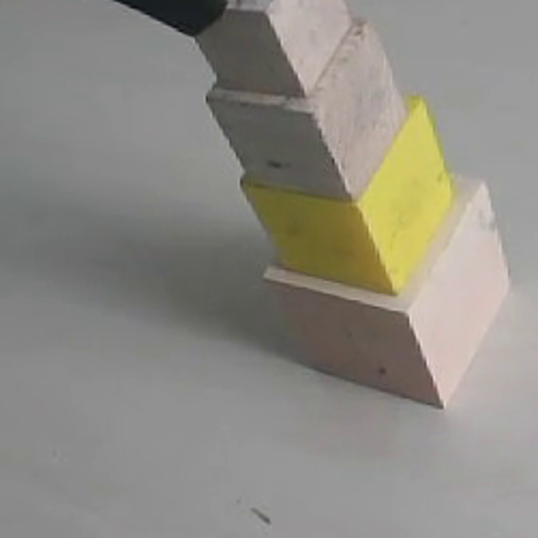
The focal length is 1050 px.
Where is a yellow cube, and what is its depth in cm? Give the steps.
Pixel: (363, 243)
Edge pixels: (279, 256), (448, 173)
Size in the image = √((448 - 279)² + (256 - 173)²) = 188 px
Real size ≈ 8.4 cm
Depth = focal length × real size / size in the image = 1050 × 8.4 / 188 = 46.9 cm
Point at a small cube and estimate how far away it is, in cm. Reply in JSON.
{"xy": [286, 22], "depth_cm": 35.9}
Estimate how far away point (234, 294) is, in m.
0.606
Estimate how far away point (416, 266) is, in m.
0.469
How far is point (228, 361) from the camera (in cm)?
57.9
